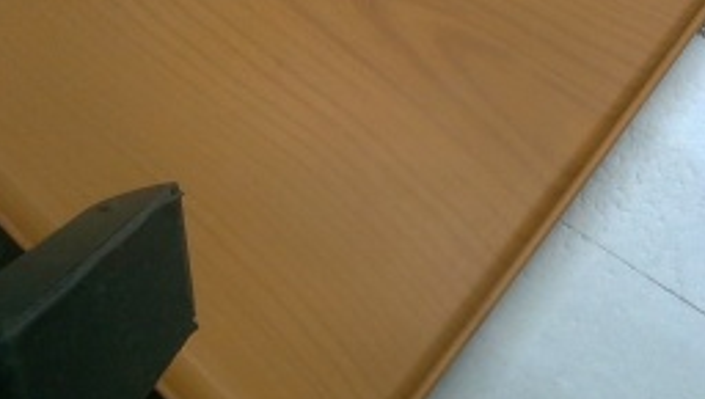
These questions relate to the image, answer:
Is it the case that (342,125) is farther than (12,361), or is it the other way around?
(342,125)

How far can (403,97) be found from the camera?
0.205 m

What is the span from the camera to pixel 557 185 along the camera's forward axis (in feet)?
0.594

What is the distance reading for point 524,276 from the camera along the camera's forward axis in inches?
6.92

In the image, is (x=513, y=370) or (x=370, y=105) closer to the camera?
(x=513, y=370)

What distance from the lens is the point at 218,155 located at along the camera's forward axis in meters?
0.210

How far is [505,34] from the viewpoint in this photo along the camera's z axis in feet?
0.680

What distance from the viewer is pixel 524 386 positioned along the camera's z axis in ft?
0.537

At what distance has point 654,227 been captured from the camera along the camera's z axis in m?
0.174

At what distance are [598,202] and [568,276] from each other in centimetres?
2.7

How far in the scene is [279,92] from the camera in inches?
8.48

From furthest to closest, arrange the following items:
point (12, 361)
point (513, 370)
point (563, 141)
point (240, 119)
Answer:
point (240, 119), point (563, 141), point (513, 370), point (12, 361)

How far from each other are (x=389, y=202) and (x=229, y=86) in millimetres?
76

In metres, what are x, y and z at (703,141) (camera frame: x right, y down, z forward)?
(0.114, -0.019, 0.181)

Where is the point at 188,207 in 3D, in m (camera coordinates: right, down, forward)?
(-0.052, 0.002, 0.204)

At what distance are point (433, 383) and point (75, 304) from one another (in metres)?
0.110

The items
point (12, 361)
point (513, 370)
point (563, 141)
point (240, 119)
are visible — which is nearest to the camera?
point (12, 361)

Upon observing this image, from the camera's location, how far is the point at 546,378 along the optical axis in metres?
0.163

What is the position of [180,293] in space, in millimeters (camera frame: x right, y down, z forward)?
(-25, 13, 92)

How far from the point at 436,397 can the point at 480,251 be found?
0.142 feet

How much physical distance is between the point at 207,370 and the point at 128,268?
10.9cm

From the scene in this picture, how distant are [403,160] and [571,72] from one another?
6.6cm

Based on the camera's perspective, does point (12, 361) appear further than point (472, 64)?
No
